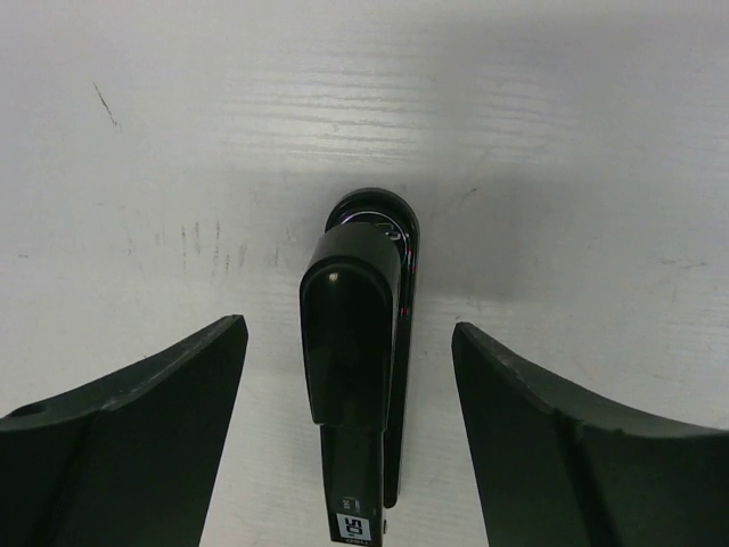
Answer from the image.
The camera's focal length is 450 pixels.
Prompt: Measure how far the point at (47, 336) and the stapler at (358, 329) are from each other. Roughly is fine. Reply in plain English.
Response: Between the point at (47, 336) and the stapler at (358, 329), the distance is 19 cm.

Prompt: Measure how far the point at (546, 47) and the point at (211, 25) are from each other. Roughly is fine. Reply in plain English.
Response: Between the point at (546, 47) and the point at (211, 25), the distance is 12 cm.

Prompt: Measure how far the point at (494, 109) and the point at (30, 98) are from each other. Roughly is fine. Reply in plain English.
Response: Between the point at (494, 109) and the point at (30, 98), the distance is 19 cm.

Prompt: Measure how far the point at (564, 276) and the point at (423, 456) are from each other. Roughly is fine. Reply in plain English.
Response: Between the point at (564, 276) and the point at (423, 456), the distance is 11 cm.

